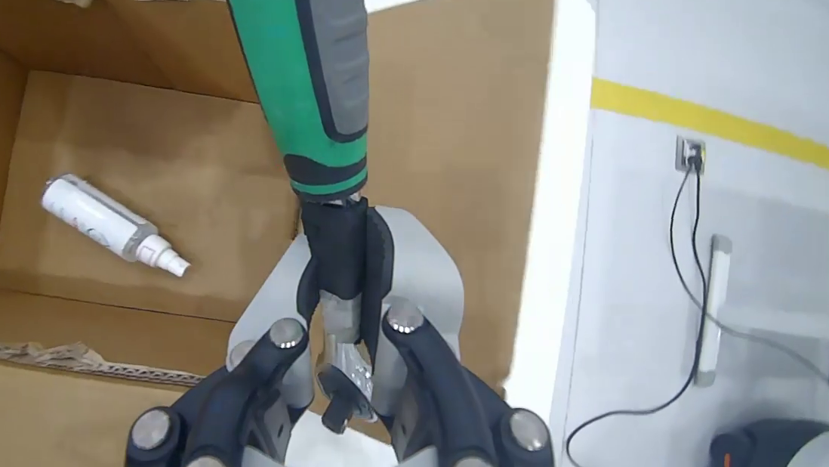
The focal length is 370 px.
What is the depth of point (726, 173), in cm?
113.7
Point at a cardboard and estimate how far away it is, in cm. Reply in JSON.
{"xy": [10, 87], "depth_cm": 32.3}
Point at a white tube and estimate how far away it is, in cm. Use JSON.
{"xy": [70, 198], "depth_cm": 30.9}
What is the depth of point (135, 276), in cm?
34.9
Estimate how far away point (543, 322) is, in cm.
40.5
